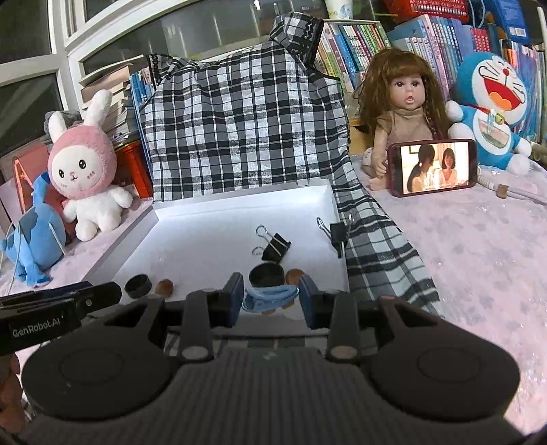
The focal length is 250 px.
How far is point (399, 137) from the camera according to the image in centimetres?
38.1

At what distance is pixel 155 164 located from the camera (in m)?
0.479

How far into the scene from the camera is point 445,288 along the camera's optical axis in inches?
7.53

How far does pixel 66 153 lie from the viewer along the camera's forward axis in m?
0.367

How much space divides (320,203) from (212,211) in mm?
172

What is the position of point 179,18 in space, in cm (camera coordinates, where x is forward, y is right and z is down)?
(60.2, -29.5, -64.9)

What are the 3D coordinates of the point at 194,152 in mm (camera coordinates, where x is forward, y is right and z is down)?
(468, -147, -126)

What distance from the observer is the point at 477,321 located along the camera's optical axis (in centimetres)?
14.8

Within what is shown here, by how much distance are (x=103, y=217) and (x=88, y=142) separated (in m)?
0.158

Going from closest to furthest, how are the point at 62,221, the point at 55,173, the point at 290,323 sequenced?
1. the point at 290,323
2. the point at 55,173
3. the point at 62,221

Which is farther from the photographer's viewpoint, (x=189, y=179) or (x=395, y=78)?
(x=189, y=179)

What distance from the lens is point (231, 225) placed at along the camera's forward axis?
0.361 m

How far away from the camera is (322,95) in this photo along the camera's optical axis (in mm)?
415

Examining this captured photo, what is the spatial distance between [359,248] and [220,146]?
31.4 cm

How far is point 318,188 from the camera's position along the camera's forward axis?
366mm

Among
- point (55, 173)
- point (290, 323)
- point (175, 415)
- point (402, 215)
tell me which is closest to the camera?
point (175, 415)

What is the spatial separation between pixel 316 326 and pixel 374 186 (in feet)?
1.091

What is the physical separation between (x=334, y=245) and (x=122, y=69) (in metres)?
0.595

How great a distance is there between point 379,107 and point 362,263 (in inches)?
11.29

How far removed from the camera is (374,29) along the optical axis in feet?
1.362

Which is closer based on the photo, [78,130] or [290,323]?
[290,323]

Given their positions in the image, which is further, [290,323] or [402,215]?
[402,215]

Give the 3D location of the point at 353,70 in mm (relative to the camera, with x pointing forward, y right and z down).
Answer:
(469, 182, -322)
